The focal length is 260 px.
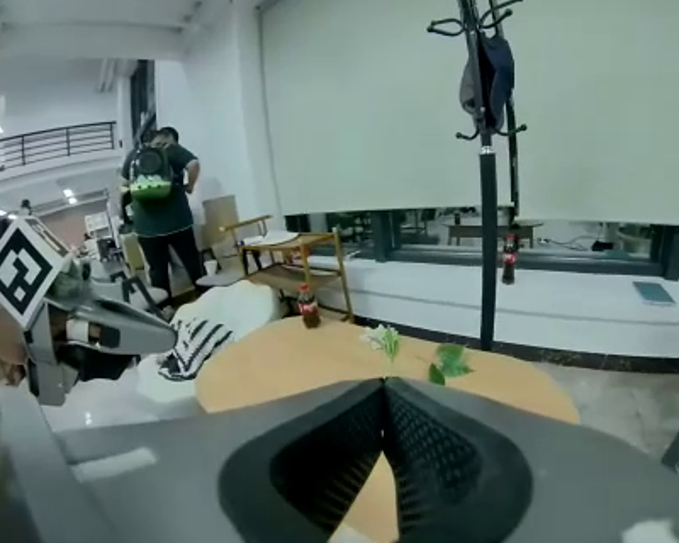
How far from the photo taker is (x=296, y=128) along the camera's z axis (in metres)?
1.710

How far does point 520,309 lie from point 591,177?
2.232 ft

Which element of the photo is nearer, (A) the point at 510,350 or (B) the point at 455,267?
(A) the point at 510,350

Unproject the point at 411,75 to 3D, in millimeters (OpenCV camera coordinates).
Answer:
(343, -1023, 1085)

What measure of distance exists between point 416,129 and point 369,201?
0.511 meters

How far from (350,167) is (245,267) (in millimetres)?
931

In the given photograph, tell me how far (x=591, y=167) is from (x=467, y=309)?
0.881 metres

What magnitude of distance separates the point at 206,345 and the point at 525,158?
172.0cm

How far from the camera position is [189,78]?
7.103 feet

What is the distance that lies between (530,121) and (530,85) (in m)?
0.166

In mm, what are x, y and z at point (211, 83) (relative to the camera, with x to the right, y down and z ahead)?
(-1217, -1630, 1910)

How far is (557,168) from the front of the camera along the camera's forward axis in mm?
821

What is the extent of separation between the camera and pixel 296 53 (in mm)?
1487

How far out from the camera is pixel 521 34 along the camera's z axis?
0.681 m

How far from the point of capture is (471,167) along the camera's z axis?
3.536 ft

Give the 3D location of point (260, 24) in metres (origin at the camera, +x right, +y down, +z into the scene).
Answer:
(-0.754, -2.008, 1.599)

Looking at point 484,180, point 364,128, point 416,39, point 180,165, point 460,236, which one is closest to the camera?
point 484,180

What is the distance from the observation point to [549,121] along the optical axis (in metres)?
0.770

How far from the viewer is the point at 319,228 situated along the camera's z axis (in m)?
2.302

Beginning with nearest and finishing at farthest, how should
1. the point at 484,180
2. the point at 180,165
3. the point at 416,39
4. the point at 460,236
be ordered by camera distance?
the point at 484,180
the point at 416,39
the point at 460,236
the point at 180,165

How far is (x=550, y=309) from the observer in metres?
0.880

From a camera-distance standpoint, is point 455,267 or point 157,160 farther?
point 157,160

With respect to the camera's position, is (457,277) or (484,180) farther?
(457,277)
